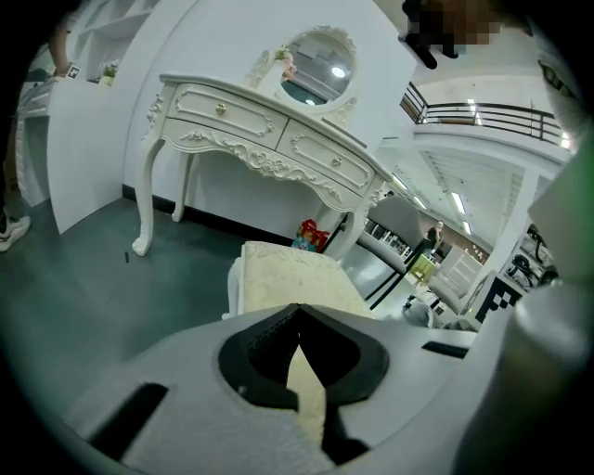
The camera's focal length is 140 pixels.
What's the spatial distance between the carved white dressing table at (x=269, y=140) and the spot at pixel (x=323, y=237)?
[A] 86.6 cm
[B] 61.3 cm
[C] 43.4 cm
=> B
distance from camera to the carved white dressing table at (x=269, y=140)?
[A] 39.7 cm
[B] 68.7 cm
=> A
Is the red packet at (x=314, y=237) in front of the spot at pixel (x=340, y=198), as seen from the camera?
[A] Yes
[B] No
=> B
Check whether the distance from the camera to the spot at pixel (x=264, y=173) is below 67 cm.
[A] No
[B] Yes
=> B
